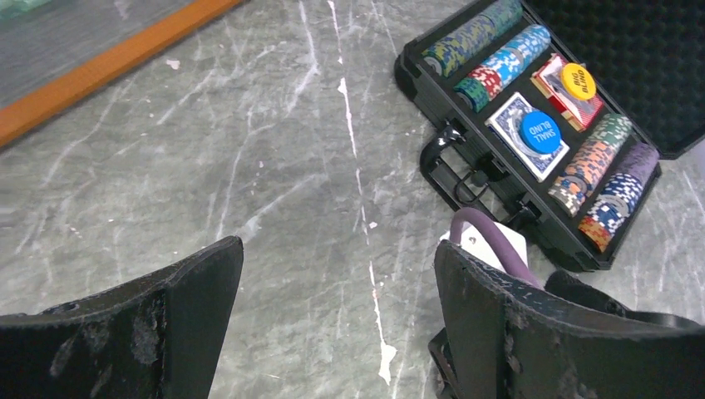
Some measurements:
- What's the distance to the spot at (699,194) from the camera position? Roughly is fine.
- 0.56 m
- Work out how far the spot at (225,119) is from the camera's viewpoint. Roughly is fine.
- 0.36 m
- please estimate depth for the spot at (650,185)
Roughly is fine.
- 0.45 m
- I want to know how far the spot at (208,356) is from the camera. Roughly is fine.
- 0.11 m
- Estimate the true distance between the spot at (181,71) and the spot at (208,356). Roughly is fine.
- 0.33 m
